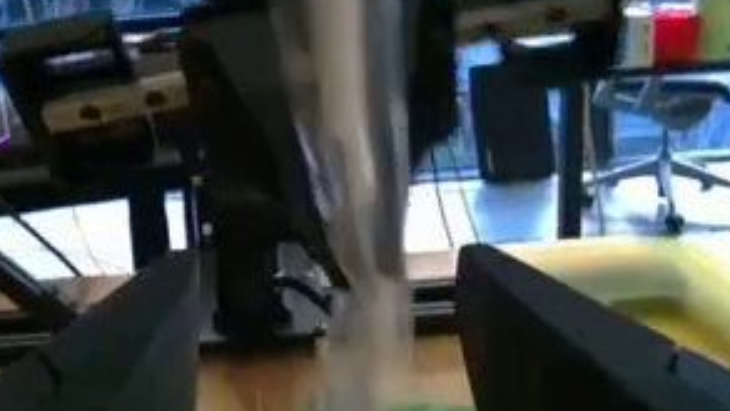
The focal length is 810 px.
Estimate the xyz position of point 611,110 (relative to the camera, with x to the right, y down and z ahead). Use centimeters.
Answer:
(107.0, -42.7, 369.2)

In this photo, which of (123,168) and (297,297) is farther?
(297,297)

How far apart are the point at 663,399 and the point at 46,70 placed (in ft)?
0.695

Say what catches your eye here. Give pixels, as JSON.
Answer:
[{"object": "wrapped toothbrush", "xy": [345, 88]}]

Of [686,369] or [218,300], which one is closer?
[686,369]

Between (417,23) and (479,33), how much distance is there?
0.028 meters

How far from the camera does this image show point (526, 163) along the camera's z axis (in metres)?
3.634

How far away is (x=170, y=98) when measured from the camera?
23.9 cm

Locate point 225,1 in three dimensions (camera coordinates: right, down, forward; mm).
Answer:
(-41, -59, 226)

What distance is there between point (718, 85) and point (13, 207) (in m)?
3.135

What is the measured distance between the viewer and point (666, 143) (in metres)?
3.743

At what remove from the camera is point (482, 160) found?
3.632 meters

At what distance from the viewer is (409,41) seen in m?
0.222

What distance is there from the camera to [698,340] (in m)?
0.668

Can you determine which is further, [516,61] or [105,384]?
[516,61]

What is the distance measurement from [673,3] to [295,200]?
2.386 m

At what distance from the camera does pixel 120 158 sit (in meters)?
0.253

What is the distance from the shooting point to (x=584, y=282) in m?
0.712
